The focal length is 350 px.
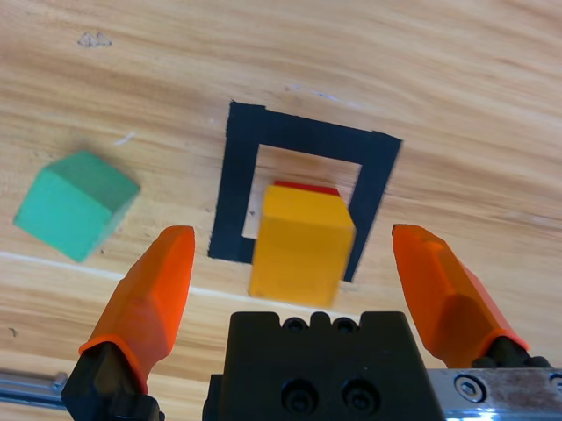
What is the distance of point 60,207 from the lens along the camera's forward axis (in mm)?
177

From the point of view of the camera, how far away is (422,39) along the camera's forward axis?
0.182 m

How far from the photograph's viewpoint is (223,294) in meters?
0.248

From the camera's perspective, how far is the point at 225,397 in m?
0.064

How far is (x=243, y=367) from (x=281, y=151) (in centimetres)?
15.4

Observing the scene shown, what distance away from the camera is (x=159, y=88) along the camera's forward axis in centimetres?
19.2

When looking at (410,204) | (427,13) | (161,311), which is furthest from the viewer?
(410,204)

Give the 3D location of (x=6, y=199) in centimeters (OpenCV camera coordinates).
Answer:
(-17.7, -1.2, 21.9)

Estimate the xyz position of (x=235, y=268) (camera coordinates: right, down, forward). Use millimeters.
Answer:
(-31, 35, 239)

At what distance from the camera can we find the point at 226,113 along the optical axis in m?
0.198

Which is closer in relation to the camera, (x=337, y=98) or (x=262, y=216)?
(x=262, y=216)

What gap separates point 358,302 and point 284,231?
135mm

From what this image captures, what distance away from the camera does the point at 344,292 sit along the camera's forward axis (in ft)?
0.808

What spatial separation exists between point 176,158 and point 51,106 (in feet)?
0.247

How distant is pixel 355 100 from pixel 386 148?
0.114 feet

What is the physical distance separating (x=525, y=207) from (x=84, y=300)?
0.311 meters

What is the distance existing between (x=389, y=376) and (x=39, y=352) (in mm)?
304

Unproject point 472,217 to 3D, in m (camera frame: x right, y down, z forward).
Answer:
(0.125, 0.000, 0.223)

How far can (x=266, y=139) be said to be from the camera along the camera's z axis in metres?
0.204

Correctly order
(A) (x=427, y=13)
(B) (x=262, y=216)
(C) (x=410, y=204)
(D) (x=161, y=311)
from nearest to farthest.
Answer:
(D) (x=161, y=311) → (B) (x=262, y=216) → (A) (x=427, y=13) → (C) (x=410, y=204)

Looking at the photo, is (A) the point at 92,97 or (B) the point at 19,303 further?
(B) the point at 19,303

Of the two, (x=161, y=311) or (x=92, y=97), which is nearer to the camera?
(x=161, y=311)

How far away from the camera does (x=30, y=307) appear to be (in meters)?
0.253
